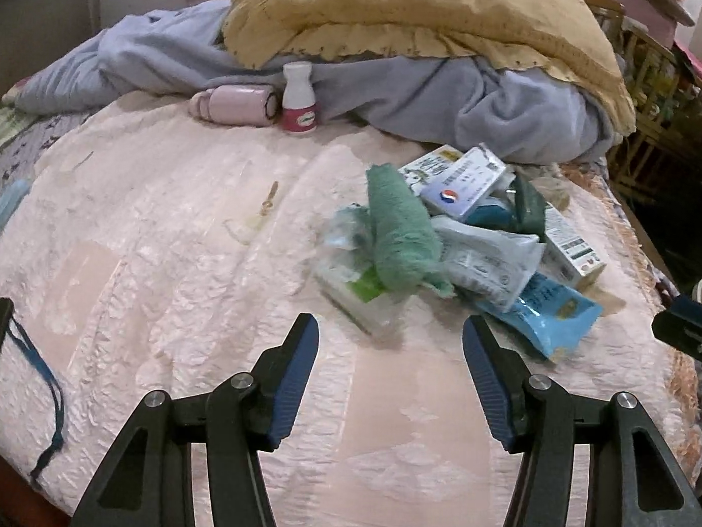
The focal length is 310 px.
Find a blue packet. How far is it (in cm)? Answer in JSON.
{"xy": [550, 312], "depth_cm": 23.5}
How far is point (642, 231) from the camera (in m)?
0.383
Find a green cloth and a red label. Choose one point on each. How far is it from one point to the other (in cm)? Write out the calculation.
Green cloth: at (407, 241), depth ≈ 21.9 cm
Red label: at (293, 119), depth ≈ 40.9 cm
Gap across the image ≈ 23.3 cm
Depth gap = 40.9 - 21.9 = 19.0 cm
Straight-line distance = √(gap across the image² + depth gap²) = √(23.3² + 19.0²) = 30.1 cm
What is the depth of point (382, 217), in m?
0.238
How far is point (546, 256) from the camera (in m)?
0.291
